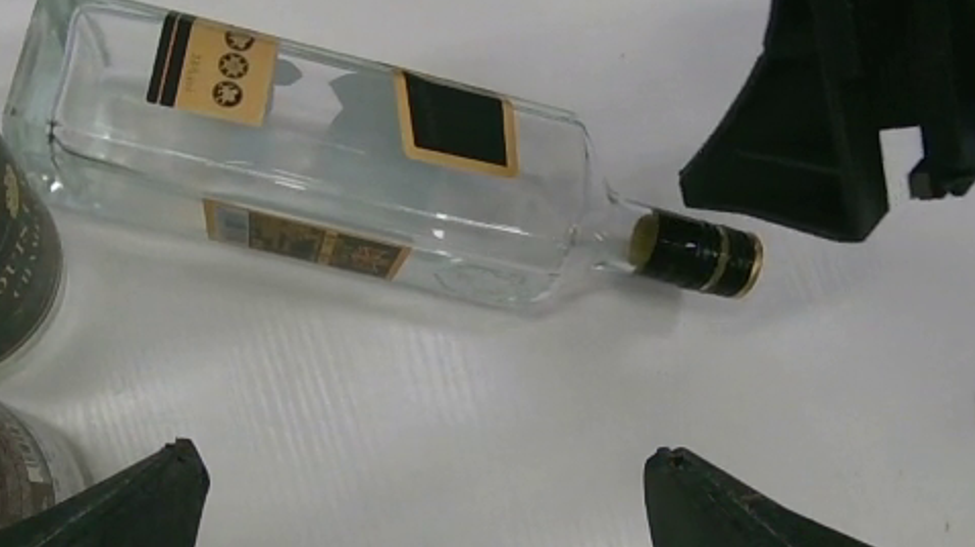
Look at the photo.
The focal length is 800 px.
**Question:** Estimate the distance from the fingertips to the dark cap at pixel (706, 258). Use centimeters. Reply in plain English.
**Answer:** The dark cap at pixel (706, 258) lies roughly 21.4 cm from the fingertips.

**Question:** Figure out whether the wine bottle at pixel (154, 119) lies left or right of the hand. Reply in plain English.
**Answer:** With the gripper as reference, the wine bottle at pixel (154, 119) sits to the left.

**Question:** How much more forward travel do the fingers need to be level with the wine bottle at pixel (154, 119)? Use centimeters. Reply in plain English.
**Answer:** Depth-wise, along the approach, the wine bottle at pixel (154, 119) lies in front of the fingers by 15.0 cm.

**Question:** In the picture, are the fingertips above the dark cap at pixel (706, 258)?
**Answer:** No.

